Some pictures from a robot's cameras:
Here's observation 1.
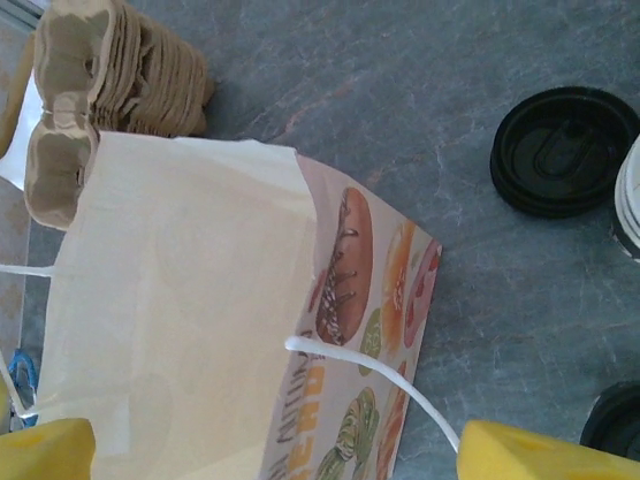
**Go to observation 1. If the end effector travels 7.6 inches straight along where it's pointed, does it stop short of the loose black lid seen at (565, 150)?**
Yes.

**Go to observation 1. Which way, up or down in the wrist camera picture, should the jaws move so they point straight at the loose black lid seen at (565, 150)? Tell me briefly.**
Needs to go up.

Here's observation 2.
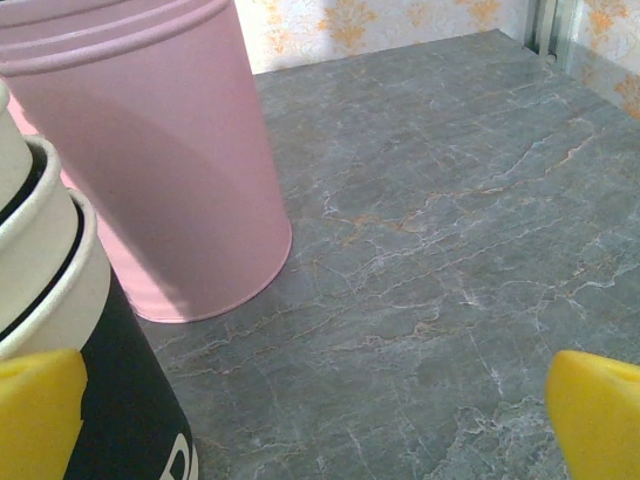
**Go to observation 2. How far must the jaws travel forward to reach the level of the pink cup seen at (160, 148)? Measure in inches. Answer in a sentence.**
It's 3.8 inches.

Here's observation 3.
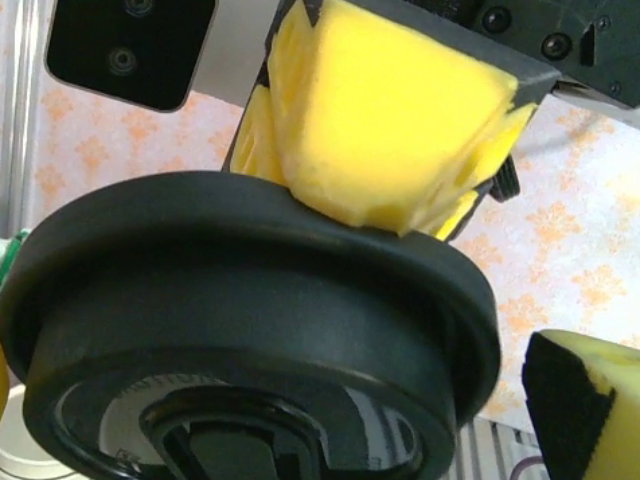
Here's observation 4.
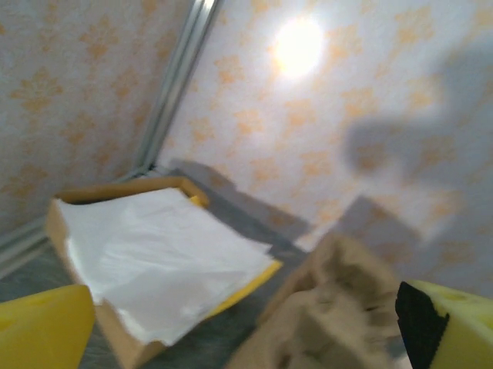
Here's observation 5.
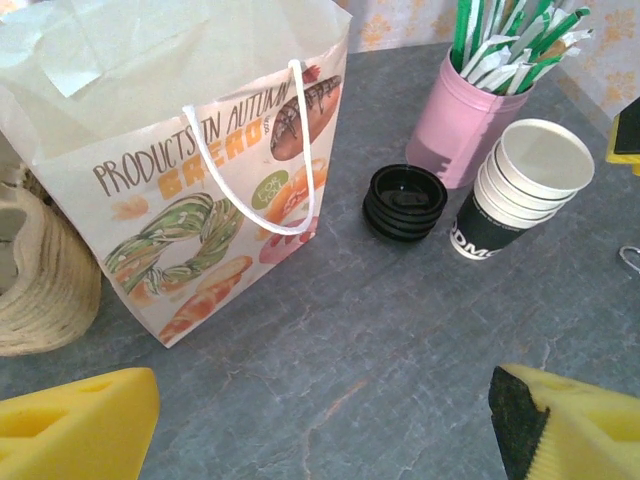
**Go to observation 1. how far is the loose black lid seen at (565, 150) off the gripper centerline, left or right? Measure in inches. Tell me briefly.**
About 8.3 inches to the right.

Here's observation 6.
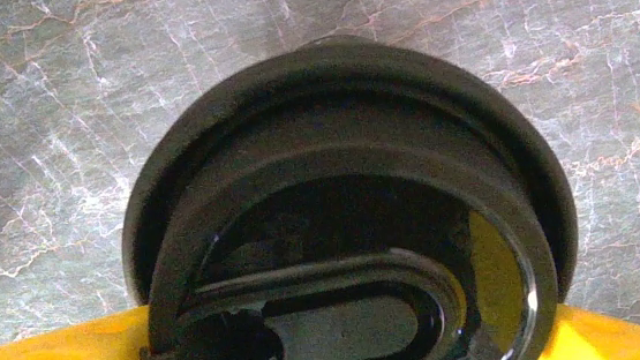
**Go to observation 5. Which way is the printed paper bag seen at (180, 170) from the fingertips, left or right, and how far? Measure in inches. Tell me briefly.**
3.1 inches to the left or so.

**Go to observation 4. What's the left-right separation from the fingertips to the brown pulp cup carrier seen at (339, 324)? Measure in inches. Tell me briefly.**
Approximately 3.1 inches to the right.

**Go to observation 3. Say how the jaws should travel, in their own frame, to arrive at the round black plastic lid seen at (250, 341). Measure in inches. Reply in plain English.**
Looks like 0.1 inches to the left, 1.1 inches up and 0.9 inches back.

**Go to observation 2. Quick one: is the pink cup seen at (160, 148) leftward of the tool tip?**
Yes.

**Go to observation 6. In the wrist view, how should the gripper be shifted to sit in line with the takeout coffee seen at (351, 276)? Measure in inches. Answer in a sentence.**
Adjust 0.0 inches to the left and 0.9 inches up.

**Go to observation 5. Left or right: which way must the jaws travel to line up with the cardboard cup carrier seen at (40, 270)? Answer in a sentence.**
Pretty sure it's left.

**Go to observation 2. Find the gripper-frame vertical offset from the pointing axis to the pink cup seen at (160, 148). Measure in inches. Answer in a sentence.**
Moving 0.6 inches up aligns it.

